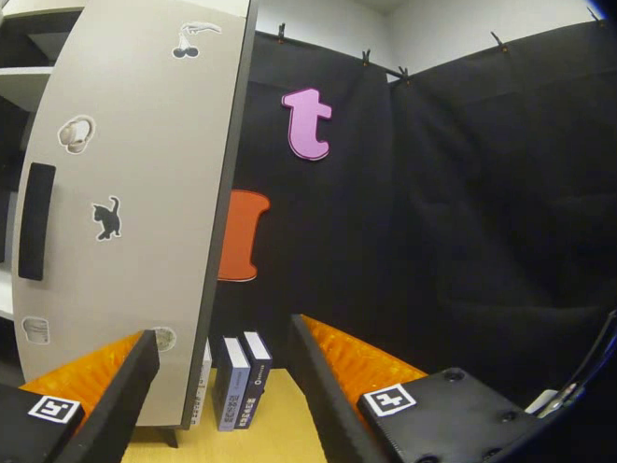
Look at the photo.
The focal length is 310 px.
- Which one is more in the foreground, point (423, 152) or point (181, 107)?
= point (181, 107)
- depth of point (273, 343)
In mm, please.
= 1007
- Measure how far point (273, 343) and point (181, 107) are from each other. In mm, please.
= 933
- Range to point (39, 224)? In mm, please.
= 209
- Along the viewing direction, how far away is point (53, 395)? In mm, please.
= 58
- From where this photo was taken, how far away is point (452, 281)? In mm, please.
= 946
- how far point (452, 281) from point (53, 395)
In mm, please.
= 1075
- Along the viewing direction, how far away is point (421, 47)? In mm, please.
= 1556
